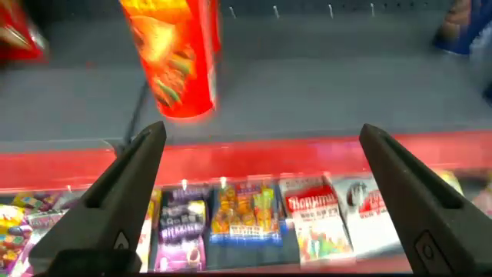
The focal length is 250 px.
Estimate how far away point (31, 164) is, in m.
0.234
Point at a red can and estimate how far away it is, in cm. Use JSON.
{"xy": [170, 22], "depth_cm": 18.5}
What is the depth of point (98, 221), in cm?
7.0
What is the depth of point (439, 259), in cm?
7.6
